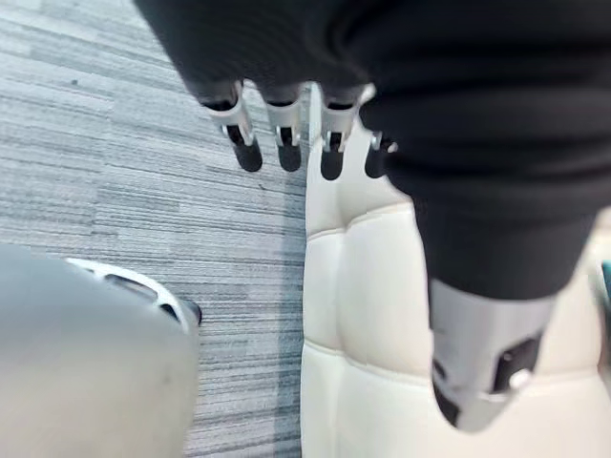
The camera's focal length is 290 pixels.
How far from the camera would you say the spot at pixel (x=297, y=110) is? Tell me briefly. Seen from the camera, the spot at pixel (x=297, y=110) lies at a depth of 14.7cm.
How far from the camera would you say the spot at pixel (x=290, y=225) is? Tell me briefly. Seen from the camera, the spot at pixel (x=290, y=225) lies at a depth of 62.9cm.
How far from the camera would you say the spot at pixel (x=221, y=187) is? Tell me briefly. Seen from the camera, the spot at pixel (x=221, y=187) lies at a depth of 58.0cm.
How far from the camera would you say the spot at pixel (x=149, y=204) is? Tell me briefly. Seen from the camera, the spot at pixel (x=149, y=204) lies at a depth of 52.6cm.
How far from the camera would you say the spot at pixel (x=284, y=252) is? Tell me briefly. Seen from the camera, the spot at pixel (x=284, y=252) lies at a depth of 61.6cm.
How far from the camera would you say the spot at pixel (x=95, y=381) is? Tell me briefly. Seen from the camera, the spot at pixel (x=95, y=381) lies at a depth of 15.0cm.
